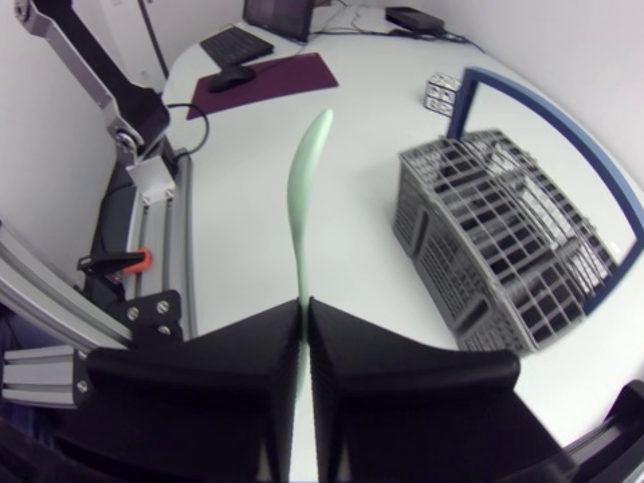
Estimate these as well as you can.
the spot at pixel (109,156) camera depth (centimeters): 176.7
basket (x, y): (509,255)
